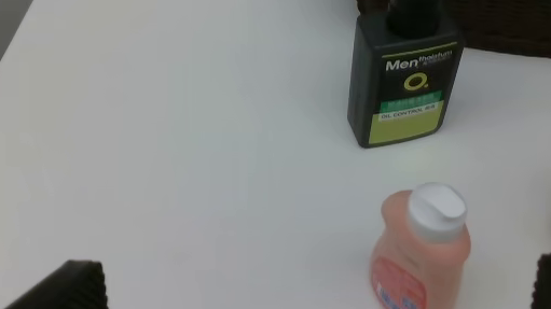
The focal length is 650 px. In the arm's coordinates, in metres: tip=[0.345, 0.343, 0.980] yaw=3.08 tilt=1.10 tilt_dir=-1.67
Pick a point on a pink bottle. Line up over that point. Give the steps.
Pink bottle: at (422, 257)
Going straight down, the gripper lands: below the picture
Error right in the picture: about 0.081 m
Error up in the picture: about 0.124 m
Picture right, in the arm's axes = (cos(yaw), sin(yaw)) = (cos(3.08), sin(3.08)) = (-0.998, 0.062)
Picture up, in the arm's axes = (-sin(yaw), cos(yaw)) = (-0.062, -0.998)
Move = error right * picture right + error up * picture up = 0.081 * (-0.998, 0.062) + 0.124 * (-0.062, -0.998) = (-0.089, -0.119) m
Target = tip + move = (0.345, 0.343) + (-0.089, -0.119) = (0.256, 0.224) m
Distance to move = sqrt((-0.089)^2 + (-0.119)^2) = 0.149 m
Already lined up (within 0.02 m)? 0.149 >= 0.02, so no
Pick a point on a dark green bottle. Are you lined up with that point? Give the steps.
Dark green bottle: at (404, 79)
Going straight down, the gripper lands: below the picture
Error right in the picture: about 0.088 m
Error up in the picture: about 0.271 m
Picture right, in the arm's axes = (cos(yaw), sin(yaw)) = (cos(3.08), sin(3.08)) = (-0.998, 0.062)
Picture up, in the arm's axes = (-sin(yaw), cos(yaw)) = (-0.062, -0.998)
Move = error right * picture right + error up * picture up = 0.088 * (-0.998, 0.062) + 0.271 * (-0.062, -0.998) = (-0.105, -0.265) m
Target = tip + move = (0.345, 0.343) + (-0.105, -0.265) = (0.240, 0.078) m
Distance to move = sqrt((-0.105)^2 + (-0.265)^2) = 0.285 m
Lined up (within 0.02 m)? 0.285 >= 0.02, so no
